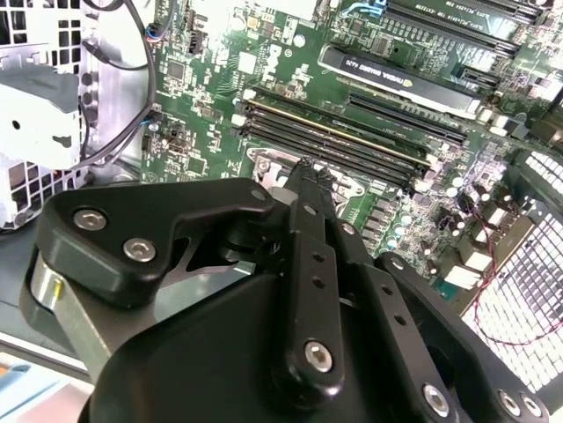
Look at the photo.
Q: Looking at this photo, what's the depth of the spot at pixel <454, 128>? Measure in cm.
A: 25.1 cm
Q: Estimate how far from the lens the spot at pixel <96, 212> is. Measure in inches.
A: 3.0 in
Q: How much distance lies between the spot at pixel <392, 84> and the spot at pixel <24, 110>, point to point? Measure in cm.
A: 22.2 cm
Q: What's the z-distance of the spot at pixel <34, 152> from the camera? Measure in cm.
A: 23.1 cm
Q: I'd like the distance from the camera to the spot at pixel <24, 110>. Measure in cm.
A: 21.7 cm
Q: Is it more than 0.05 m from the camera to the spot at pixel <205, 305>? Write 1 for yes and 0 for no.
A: 1
